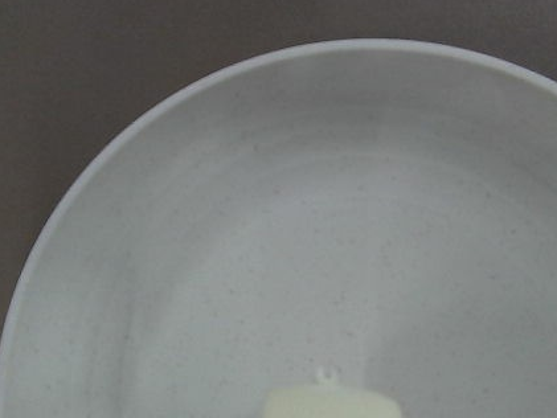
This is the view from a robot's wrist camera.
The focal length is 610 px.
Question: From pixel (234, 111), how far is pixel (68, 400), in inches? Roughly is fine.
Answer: About 4 in.

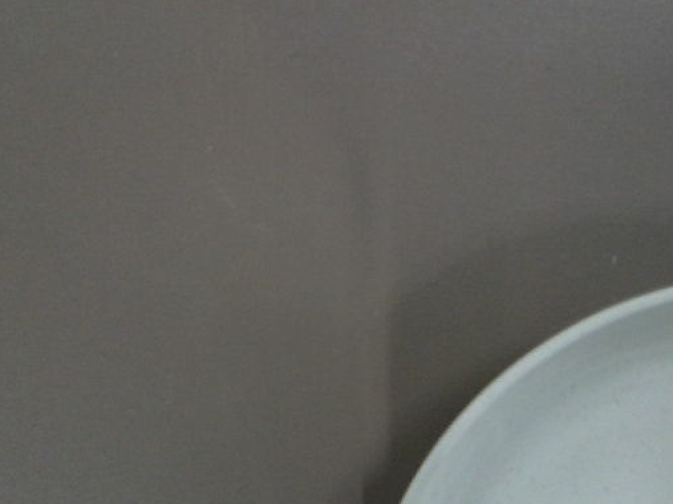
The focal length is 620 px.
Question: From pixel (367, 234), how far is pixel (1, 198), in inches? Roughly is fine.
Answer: About 4 in.

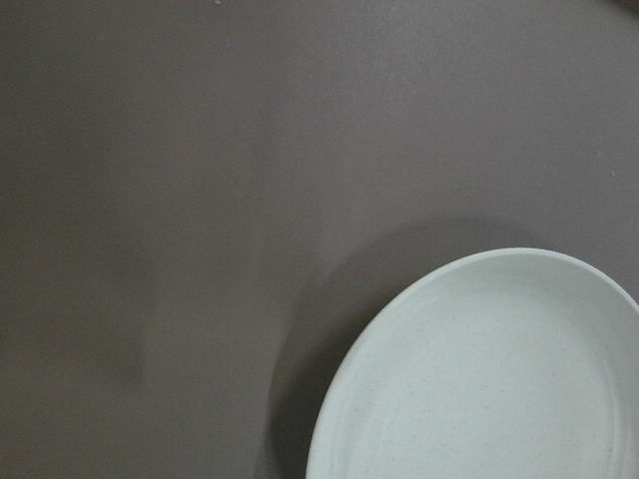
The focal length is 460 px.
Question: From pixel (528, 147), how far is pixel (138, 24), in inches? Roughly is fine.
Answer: About 8 in.

